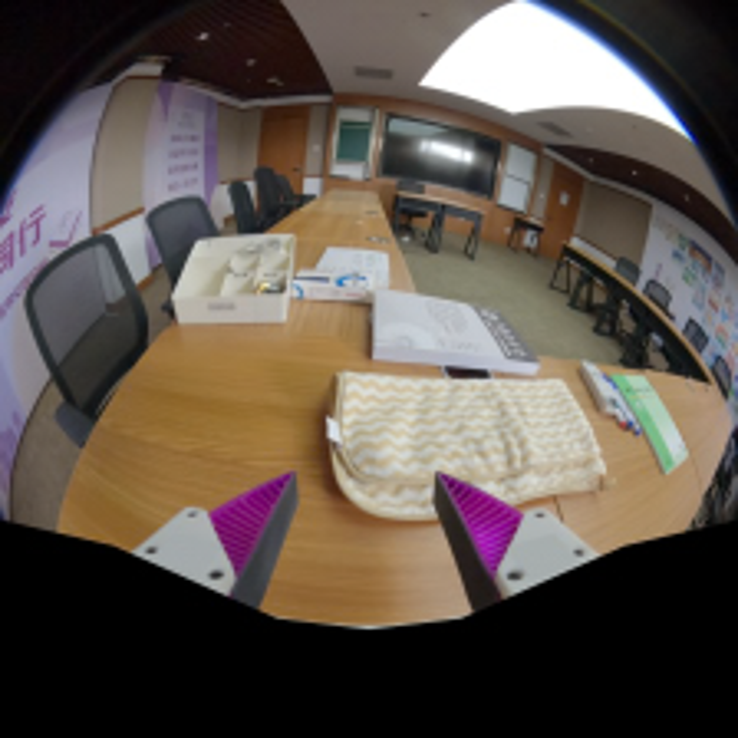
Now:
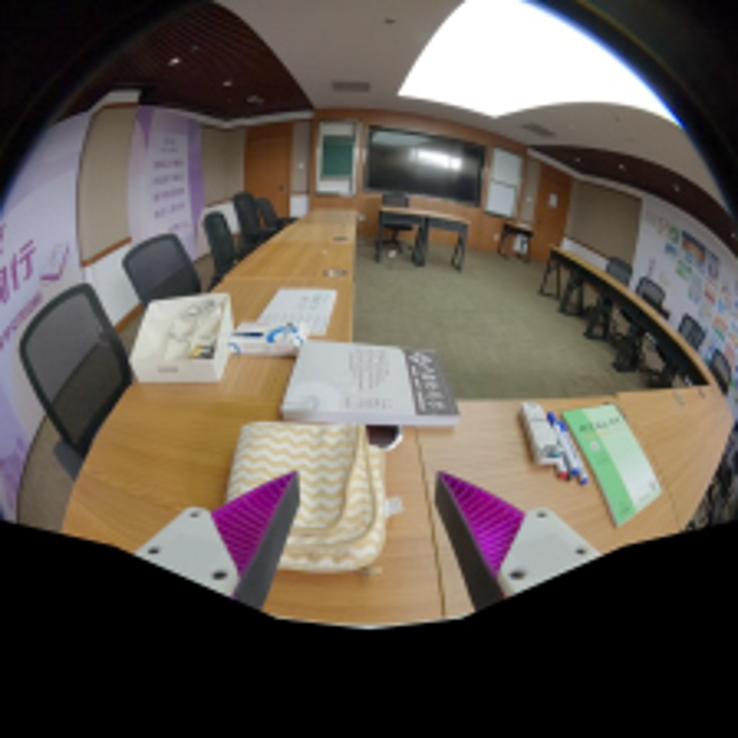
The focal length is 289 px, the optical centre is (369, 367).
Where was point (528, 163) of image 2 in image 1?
[542, 160]
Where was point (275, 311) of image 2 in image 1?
[330, 264]
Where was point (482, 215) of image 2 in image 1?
[494, 208]
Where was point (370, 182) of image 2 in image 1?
[384, 169]
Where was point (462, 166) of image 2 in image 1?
[475, 159]
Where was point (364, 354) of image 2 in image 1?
[438, 305]
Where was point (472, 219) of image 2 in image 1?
[486, 210]
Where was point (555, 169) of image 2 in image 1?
[568, 169]
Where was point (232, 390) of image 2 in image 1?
[302, 332]
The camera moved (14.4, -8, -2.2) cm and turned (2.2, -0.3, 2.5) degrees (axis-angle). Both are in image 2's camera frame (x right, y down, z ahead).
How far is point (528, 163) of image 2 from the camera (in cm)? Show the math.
Match in image 1: (542, 160)
Lens distortion: too large to triangulate
Depth ≈ 418.2 cm
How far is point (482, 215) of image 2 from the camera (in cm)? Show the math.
Match in image 1: (494, 208)
Lens distortion: too large to triangulate
Depth ≈ 500.3 cm
